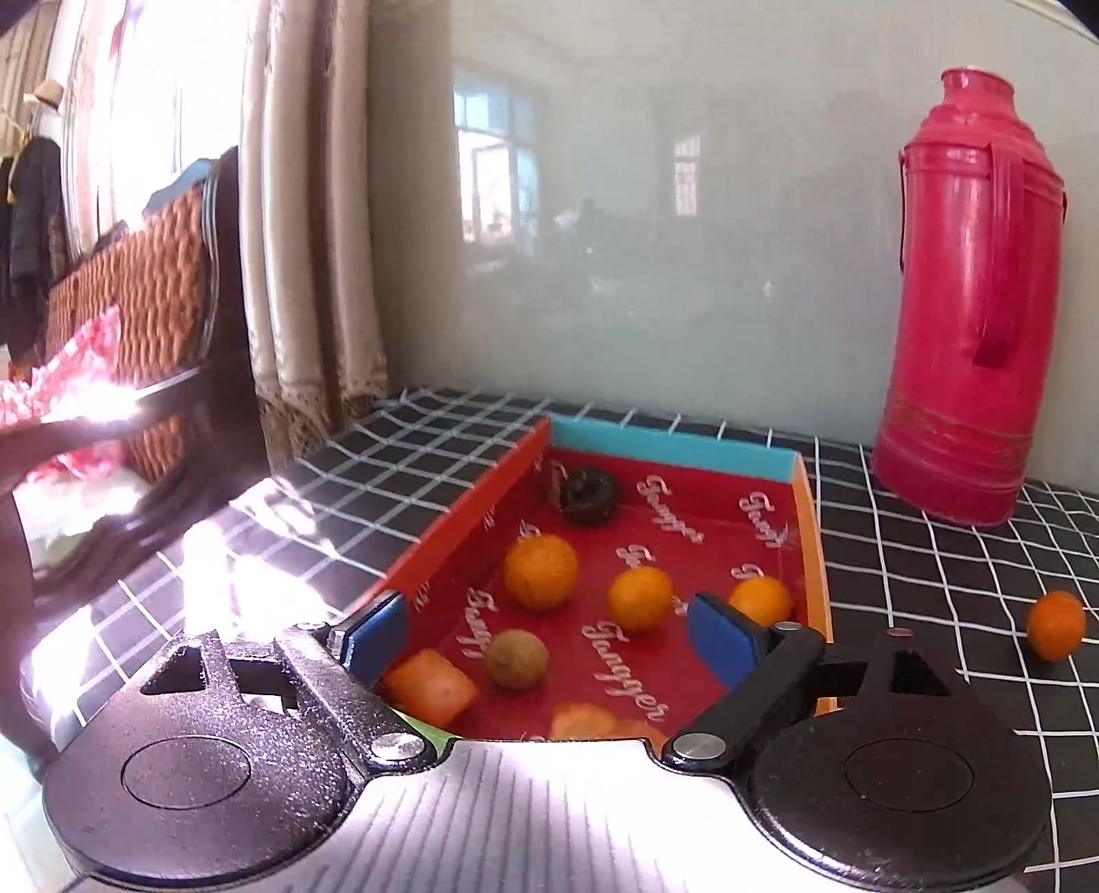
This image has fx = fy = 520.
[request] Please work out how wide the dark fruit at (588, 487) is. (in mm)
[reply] 38 mm
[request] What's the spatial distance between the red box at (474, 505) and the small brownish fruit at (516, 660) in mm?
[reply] 86 mm
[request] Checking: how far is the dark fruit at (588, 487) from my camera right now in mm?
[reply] 323 mm
